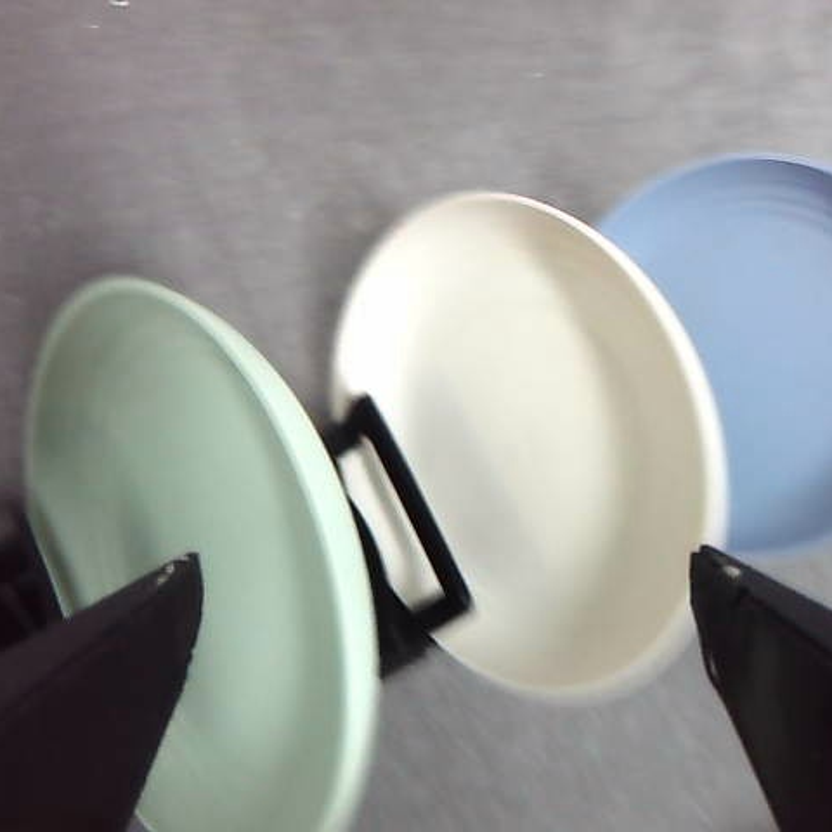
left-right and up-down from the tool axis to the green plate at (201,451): left by 84 millimetres; down by 34 millimetres
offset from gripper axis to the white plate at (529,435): right by 34 millimetres; down by 53 millimetres
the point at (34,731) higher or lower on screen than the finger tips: lower
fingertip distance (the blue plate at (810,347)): 328 millimetres
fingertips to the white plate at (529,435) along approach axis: 204 millimetres
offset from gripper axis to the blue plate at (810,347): right by 178 millimetres; down by 34 millimetres
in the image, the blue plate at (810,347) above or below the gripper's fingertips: above
